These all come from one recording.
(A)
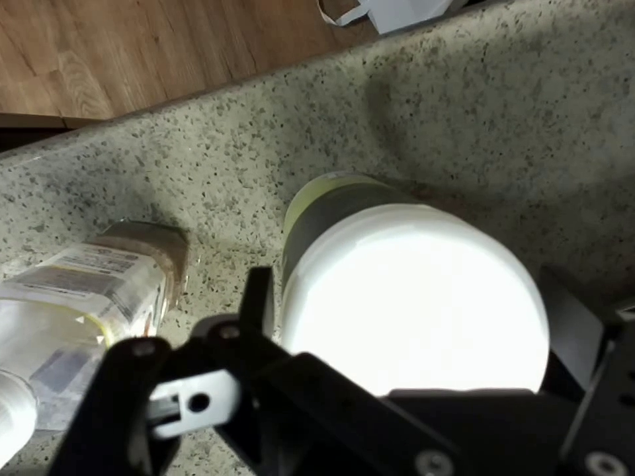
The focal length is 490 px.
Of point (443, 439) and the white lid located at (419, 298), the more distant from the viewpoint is the white lid located at (419, 298).
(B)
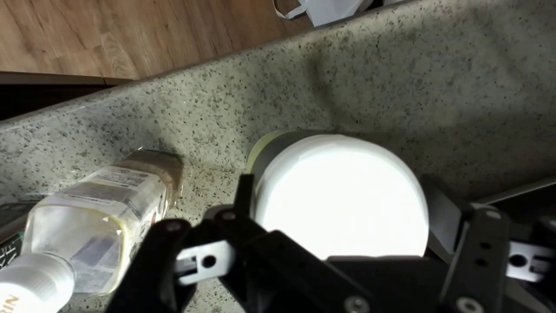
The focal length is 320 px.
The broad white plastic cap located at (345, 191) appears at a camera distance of 157 millimeters.
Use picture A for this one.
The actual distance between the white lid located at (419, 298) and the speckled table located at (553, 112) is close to 266 millimeters.
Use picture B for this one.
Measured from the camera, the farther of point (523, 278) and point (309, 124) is point (309, 124).
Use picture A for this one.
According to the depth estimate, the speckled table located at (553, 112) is 352 millimeters from the camera.
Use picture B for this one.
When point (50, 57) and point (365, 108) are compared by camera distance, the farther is point (50, 57).
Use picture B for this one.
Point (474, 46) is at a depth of 352 millimeters.
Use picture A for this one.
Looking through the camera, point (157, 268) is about 266 millimeters away.
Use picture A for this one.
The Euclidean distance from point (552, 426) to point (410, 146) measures 279 millimeters.
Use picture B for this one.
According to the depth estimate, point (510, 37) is 354 millimeters from the camera.
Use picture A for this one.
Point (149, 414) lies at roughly 93 millimeters from the camera.
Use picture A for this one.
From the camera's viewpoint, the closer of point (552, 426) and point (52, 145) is point (552, 426).
